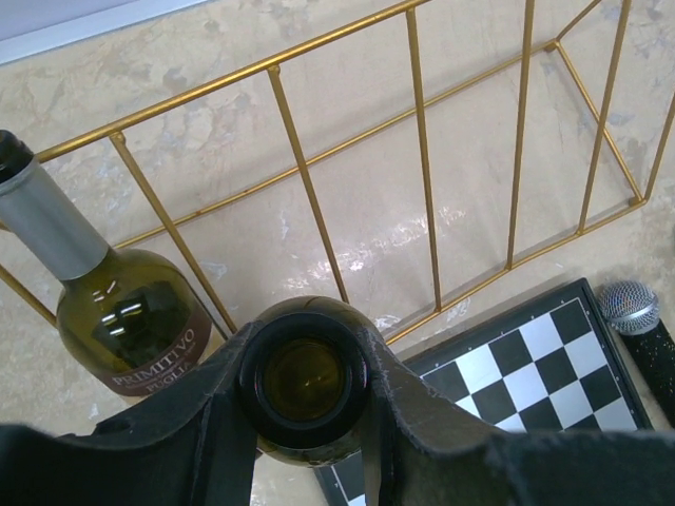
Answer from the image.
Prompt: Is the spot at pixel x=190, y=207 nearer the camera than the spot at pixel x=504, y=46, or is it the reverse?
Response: spot at pixel x=190, y=207

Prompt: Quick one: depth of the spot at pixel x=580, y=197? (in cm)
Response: 48.0

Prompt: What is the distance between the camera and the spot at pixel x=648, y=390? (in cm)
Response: 46.3

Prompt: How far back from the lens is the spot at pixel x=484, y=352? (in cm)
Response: 42.5

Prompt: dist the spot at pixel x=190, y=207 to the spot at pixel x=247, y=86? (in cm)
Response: 13.0

